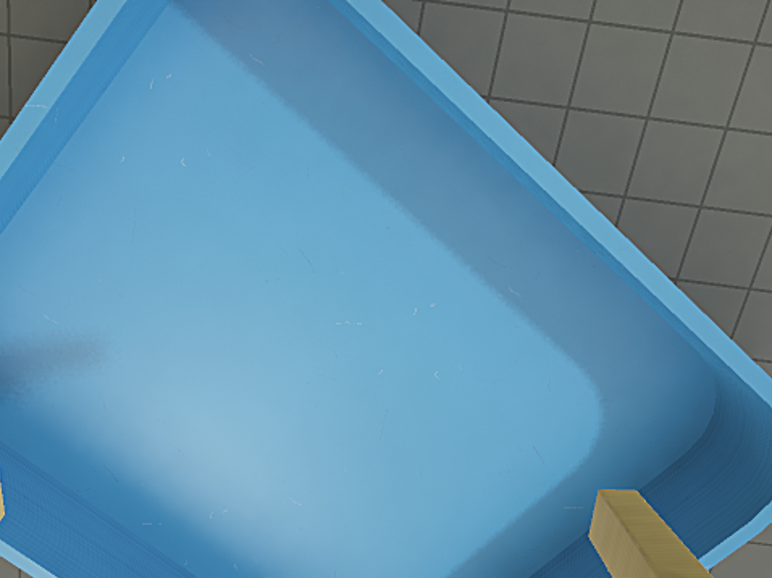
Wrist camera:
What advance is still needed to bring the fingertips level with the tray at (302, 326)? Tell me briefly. Around 11.4 cm to go.
